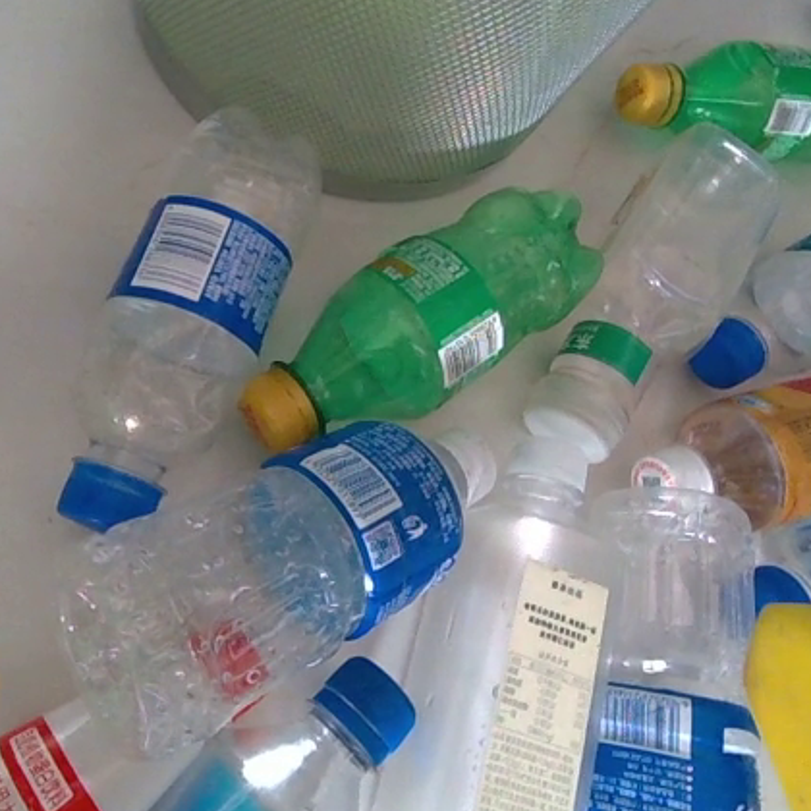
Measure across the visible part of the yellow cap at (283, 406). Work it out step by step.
Real size ≈ 2.3 cm
Edge pixels: (249, 427), (306, 393)
Size in pixels = √((306 − 249)² + (427 − 393)²) = 66 px
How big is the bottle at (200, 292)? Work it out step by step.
Real size ≈ 14.7 cm
Edge pixels: (85, 523), (277, 140)
Size in pixels = √((277 − 85)² + (523 − 140)²) = 428 px
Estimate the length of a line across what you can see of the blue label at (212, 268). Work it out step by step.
Real size ≈ 5.0 cm
Edge pixels: (140, 240), (278, 295)
Size in pixels = √((278 − 140)² + (295 − 240)²) = 149 px
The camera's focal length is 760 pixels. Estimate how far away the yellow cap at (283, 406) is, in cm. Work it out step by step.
Depth = focal length × real size / size in pixels = 760 × 2.3 / 66 = 26.5 cm
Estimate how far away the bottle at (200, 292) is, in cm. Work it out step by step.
Depth = focal length × real size / size in pixels = 760 × 14.7 / 428 = 26.1 cm
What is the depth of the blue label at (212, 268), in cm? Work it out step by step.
Depth = focal length × real size / size in pixels = 760 × 5.0 / 149 = 25.5 cm
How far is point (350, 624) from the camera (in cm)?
22.7
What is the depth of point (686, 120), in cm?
38.8
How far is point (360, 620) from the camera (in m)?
0.231
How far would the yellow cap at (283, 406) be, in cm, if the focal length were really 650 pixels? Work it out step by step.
Depth = focal length × real size / size in pixels = 650 × 2.3 / 66 = 22.7 cm
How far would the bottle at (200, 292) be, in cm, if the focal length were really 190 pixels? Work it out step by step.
Depth = focal length × real size / size in pixels = 190 × 14.7 / 428 = 6.5 cm
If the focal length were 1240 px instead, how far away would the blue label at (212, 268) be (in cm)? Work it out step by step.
Depth = focal length × real size / size in pixels = 1240 × 5.0 / 149 = 41.6 cm
